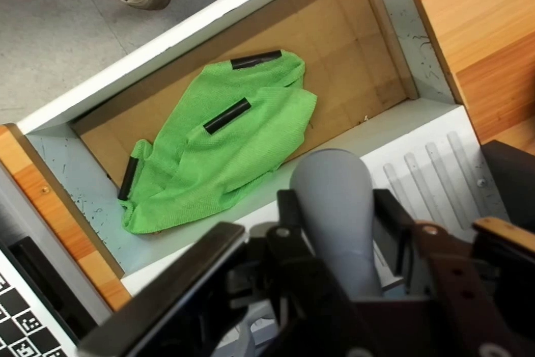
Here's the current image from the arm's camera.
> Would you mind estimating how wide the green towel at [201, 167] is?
4.5 inches
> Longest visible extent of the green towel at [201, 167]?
9.7 inches
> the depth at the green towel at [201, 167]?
14.8 inches
